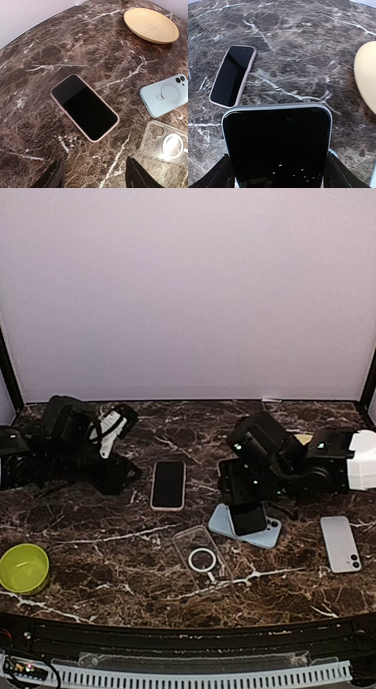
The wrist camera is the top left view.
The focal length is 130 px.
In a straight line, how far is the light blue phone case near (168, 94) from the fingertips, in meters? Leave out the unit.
0.261
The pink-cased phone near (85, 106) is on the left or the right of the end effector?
left
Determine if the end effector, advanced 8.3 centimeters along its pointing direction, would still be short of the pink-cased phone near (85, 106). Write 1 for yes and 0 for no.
1
